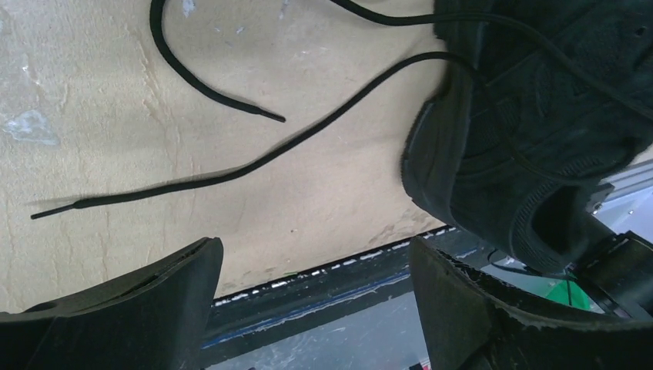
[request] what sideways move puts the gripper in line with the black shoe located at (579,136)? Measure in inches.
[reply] right 4.7 inches
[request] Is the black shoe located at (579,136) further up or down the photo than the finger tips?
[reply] up
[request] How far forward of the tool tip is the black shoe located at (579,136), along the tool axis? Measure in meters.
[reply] ~0.035 meters
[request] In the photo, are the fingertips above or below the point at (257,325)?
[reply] above
